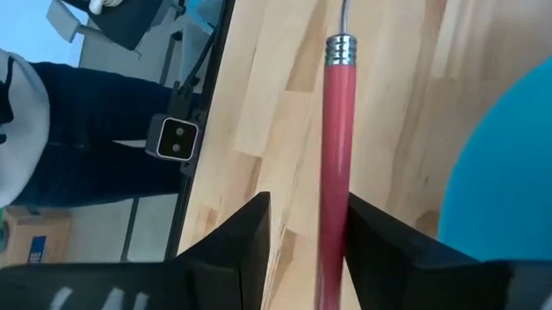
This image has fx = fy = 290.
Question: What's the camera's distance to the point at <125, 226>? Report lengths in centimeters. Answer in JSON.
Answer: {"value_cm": 189.4}

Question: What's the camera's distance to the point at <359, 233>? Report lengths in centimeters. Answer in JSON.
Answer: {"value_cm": 8.4}

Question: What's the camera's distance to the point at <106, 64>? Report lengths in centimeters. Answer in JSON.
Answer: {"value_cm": 219.0}

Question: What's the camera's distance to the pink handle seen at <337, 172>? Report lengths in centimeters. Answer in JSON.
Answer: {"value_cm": 8.9}

